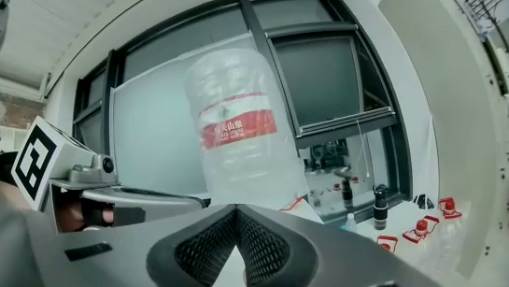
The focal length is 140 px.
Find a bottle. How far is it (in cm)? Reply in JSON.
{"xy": [251, 161], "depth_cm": 28.8}
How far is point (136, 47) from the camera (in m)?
1.300
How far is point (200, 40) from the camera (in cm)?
116.5
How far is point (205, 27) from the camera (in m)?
1.177
